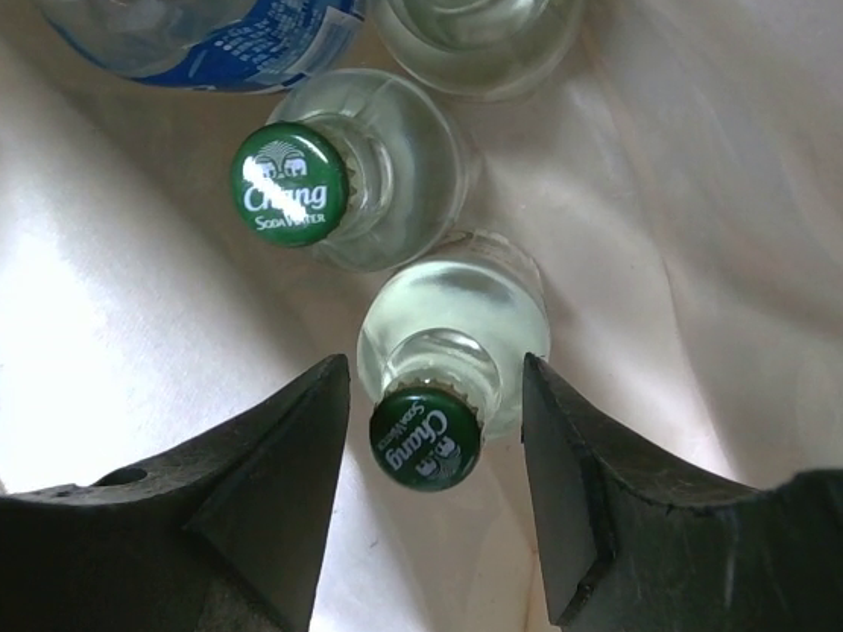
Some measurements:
Is the straight-line distance from the robot's fingertips to the beverage bottle seen at [193, 11] more than 22 cm? Write 1 for yes and 0 for no. -> 0
The beverage bottle seen at [193, 11] stays where it is. Does the green-capped bottle seen at [356, 173] need to be moved left or right to reach it? -> left
If the robot picked up the green-capped bottle seen at [356, 173], which way would it have to carry it in the image to reach the beverage bottle seen at [193, 11], down or up? -> up
